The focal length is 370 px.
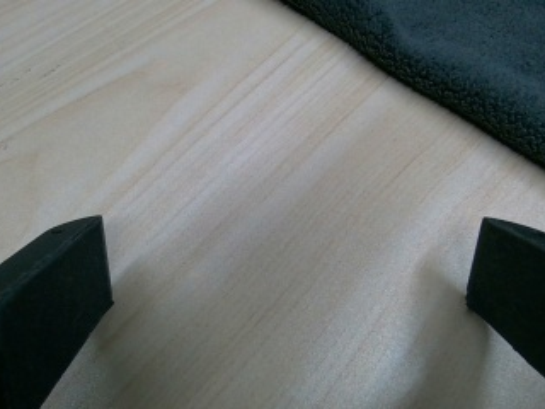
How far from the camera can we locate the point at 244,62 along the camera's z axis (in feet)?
0.45

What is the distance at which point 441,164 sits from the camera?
119mm

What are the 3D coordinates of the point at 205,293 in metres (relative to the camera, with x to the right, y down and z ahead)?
(-0.018, 0.024, 0.098)

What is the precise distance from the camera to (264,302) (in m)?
0.10

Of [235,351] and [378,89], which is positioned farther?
[378,89]

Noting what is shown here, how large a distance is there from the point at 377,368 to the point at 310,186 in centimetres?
5.3

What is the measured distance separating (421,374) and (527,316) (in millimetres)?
30

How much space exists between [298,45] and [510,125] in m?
0.08

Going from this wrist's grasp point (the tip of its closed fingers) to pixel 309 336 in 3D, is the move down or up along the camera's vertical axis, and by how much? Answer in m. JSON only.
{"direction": "down", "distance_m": 0.026}

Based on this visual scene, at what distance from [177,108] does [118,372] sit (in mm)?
83

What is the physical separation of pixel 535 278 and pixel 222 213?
75mm

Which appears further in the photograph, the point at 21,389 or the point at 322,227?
the point at 322,227

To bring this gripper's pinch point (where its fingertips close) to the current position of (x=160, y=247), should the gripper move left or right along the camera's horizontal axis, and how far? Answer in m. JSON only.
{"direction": "left", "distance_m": 0.036}

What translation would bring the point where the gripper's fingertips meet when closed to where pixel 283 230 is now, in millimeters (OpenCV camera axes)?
(-1, 0, -7)

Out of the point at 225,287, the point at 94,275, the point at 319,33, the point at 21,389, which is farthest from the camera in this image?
the point at 319,33

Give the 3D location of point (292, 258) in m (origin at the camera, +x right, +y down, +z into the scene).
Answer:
(0.005, 0.015, 0.103)

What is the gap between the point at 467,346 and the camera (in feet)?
0.31

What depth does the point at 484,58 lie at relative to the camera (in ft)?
0.42

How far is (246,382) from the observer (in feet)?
0.29

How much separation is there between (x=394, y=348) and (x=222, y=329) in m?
0.04

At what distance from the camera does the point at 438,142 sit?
122 mm

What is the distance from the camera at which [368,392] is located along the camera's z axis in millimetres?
89

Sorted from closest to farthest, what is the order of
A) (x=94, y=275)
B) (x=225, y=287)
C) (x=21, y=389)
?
(x=21, y=389) < (x=94, y=275) < (x=225, y=287)

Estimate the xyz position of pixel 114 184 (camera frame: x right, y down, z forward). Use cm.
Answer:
(-4.8, -0.6, 11.1)

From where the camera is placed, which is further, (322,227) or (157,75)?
(157,75)

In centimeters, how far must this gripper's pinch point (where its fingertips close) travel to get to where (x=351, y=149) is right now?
3.4

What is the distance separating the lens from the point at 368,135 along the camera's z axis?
12.3 centimetres
